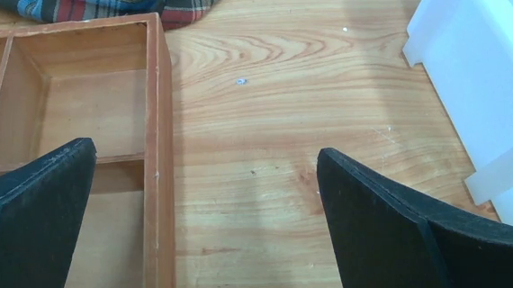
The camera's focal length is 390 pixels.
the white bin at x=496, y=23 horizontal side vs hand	right
